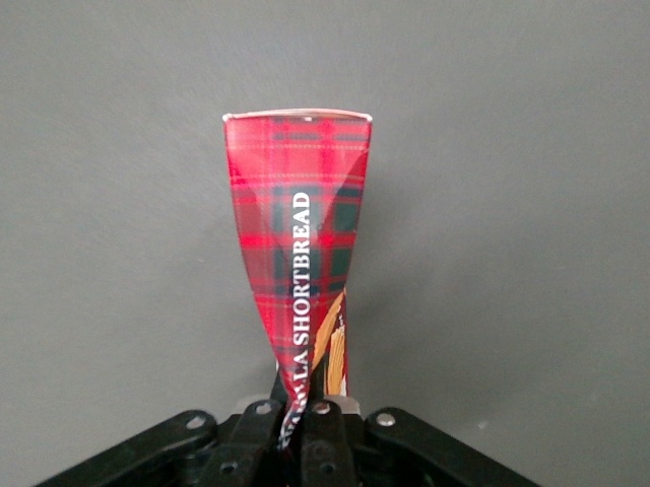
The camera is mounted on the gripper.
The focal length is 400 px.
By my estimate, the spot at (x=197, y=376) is 26.7 cm from the camera.
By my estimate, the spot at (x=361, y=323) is 26.7 cm from the camera.
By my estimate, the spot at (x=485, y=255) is 26.6 cm from the camera.
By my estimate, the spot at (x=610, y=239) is 26.8 cm from the camera.
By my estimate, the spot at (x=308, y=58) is 24.8 cm from the camera.
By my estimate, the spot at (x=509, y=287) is 26.9 cm from the camera.
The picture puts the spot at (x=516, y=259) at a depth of 26.7 cm.
